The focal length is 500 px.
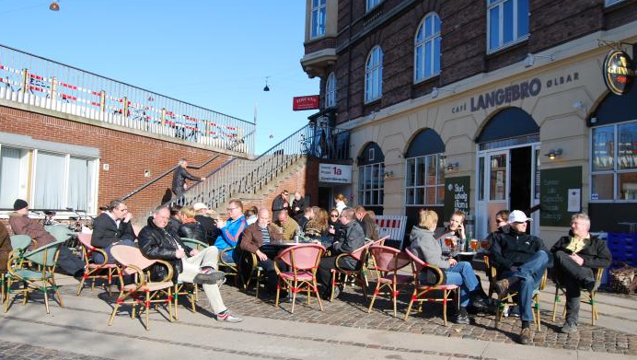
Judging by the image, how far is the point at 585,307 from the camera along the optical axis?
7.23 meters

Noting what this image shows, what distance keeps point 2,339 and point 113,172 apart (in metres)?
12.4

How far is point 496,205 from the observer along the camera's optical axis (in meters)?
12.7

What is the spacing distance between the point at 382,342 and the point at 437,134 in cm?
1059

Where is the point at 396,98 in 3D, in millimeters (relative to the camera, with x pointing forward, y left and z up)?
(17003, -2604, 2711)

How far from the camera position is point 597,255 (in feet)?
19.7

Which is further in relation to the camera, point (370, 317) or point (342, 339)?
point (370, 317)

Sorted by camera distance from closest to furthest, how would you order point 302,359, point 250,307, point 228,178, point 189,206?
1. point 302,359
2. point 250,307
3. point 189,206
4. point 228,178

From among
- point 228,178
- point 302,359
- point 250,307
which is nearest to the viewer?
point 302,359

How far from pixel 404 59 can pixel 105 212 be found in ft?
37.3

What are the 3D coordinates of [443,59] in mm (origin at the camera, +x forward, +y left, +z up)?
(14637, -3584, 3464)

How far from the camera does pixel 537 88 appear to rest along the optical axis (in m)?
11.6

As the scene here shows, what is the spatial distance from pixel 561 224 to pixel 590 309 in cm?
381

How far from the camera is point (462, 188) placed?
13698 mm

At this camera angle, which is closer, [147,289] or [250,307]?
[147,289]

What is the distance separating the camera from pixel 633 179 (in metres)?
9.52

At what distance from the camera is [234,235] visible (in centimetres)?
895

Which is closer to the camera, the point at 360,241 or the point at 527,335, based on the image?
the point at 527,335

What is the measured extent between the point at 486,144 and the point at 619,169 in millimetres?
3838

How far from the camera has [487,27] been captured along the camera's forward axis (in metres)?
13.2

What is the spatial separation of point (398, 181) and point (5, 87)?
1198cm

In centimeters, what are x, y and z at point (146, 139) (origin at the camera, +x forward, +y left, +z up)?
(1831, 626, 147)

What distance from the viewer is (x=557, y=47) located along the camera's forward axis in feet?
36.1
